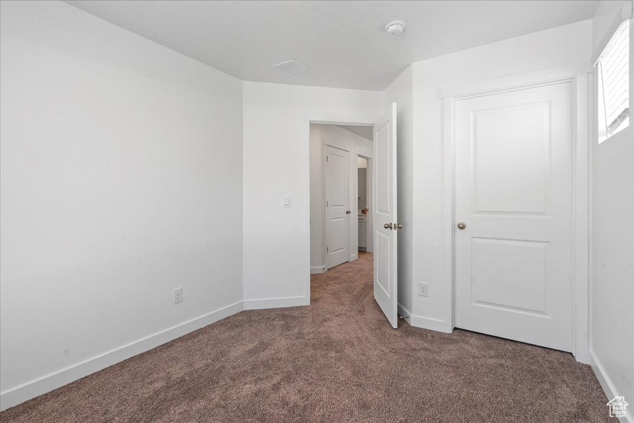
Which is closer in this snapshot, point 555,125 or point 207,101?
point 555,125

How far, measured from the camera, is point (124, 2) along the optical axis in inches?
69.4

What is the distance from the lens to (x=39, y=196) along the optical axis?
166 cm

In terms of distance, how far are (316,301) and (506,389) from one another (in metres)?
1.89

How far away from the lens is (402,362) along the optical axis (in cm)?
194

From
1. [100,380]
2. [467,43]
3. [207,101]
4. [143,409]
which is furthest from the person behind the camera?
[207,101]

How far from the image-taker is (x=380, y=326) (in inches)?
99.8

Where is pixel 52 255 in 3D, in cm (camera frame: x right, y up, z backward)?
(-160, -27, -171)

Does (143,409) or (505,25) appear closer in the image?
(143,409)

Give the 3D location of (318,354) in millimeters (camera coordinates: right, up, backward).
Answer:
(11, -1036, -2053)

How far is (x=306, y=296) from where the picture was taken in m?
3.08

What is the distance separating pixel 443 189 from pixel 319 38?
1.57m

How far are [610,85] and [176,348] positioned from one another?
3.36 meters

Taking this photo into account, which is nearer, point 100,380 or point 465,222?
point 100,380

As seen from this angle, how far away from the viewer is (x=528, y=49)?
82.7 inches

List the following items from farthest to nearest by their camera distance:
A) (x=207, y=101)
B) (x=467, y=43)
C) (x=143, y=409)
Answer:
(x=207, y=101) → (x=467, y=43) → (x=143, y=409)

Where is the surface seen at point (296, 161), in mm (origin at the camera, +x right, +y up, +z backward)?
(-216, 538, -3037)

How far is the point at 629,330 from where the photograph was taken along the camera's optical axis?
1.35m

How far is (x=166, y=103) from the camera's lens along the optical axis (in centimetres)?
231

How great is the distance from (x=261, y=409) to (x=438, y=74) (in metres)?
2.76

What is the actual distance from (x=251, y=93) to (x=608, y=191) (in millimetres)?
2932

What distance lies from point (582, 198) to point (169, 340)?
324cm

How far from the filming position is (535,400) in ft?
5.09
